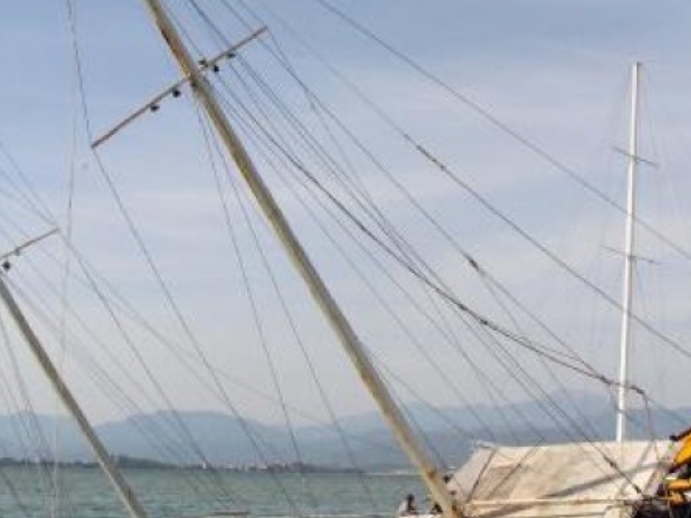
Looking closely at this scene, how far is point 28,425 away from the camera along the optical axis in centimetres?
3277

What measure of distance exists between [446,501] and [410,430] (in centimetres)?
195

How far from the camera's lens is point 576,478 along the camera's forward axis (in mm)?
25435

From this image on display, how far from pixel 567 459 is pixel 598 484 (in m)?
1.88

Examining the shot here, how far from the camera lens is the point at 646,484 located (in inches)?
954

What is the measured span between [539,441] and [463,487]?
2.30m

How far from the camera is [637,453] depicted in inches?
1015

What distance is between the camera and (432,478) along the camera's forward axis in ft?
82.0

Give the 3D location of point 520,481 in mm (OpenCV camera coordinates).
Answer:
(4329, 5499, 26413)

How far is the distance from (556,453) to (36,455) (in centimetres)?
1480

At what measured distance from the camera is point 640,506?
23.1 metres

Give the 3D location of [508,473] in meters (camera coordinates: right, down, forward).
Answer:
(4.14, 5.46, 27.17)

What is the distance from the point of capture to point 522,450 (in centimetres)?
2805

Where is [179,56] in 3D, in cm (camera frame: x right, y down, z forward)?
(-358, -437, 2368)

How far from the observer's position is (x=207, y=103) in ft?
77.6

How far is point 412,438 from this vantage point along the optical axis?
982 inches
